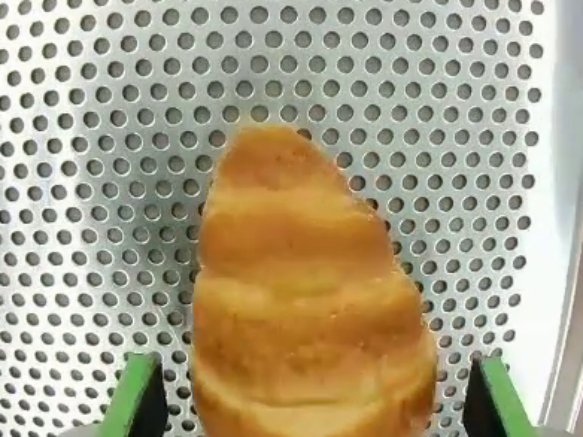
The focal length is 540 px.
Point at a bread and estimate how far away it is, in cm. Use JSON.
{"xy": [315, 354], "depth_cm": 12.1}
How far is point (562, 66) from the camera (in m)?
0.15
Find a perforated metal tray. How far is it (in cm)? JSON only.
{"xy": [63, 33], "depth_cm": 13.7}
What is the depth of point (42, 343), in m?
0.16
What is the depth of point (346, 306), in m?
0.12
